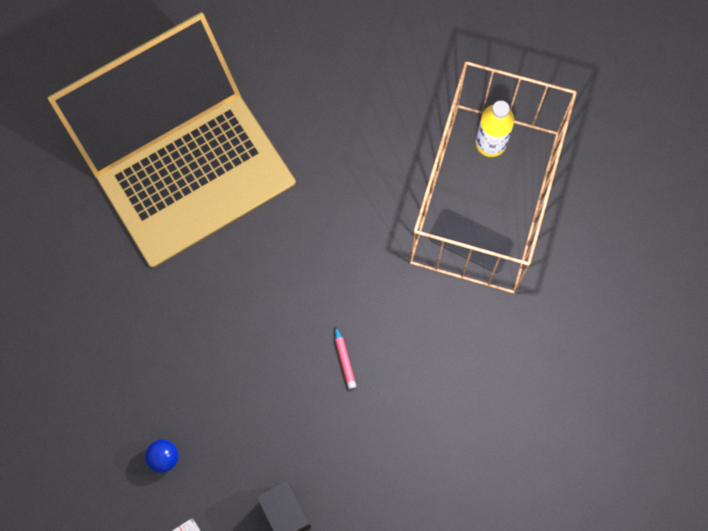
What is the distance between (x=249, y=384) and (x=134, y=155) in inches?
20.07

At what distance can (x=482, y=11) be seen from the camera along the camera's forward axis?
2367 mm

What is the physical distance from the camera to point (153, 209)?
2237 mm

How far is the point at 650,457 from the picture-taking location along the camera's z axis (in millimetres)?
2114

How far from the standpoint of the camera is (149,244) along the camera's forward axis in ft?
7.276

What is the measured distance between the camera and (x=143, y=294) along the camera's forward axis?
2203mm

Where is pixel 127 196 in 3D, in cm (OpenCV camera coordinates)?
(-43.9, -13.4, 224.4)

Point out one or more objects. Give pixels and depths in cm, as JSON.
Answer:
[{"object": "phone", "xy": [472, 237], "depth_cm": 222.4}, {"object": "laptop", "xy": [172, 141], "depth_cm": 227.7}]

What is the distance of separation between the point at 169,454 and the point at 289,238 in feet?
1.548

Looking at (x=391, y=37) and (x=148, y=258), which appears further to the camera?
(x=391, y=37)

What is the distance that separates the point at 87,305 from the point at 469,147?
803mm

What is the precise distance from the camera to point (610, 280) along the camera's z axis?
2.207m

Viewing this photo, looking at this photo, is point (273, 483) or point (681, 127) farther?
point (681, 127)

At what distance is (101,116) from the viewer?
2186 millimetres

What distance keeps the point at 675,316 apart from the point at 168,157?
102.2 cm

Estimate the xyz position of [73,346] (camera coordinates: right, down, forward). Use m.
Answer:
(-0.528, 0.152, 2.175)

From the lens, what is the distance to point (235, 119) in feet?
7.508
